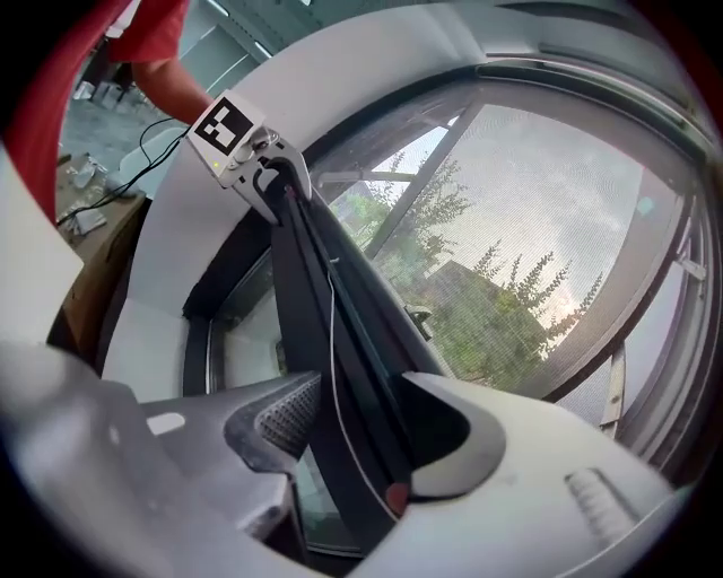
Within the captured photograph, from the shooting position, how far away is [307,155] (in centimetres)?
36.2

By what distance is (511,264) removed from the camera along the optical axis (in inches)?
12.56

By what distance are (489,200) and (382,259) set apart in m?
0.398

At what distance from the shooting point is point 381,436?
0.087 metres

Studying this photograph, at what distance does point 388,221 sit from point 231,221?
1.663 feet

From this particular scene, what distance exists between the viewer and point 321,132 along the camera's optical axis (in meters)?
0.339

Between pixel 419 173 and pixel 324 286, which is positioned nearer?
pixel 324 286

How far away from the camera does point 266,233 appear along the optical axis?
18.56 inches

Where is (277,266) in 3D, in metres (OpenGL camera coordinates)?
(-0.103, 0.028, -0.204)

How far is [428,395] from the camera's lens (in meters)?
0.066

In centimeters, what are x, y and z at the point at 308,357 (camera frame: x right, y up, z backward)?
(-4.0, -5.5, -13.1)

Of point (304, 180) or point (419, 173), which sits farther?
point (419, 173)

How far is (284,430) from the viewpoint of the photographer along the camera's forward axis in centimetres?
5.9

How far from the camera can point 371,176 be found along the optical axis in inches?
18.07

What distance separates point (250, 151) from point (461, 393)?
307 mm

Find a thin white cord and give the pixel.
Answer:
(331,340)

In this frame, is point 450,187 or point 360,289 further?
point 450,187
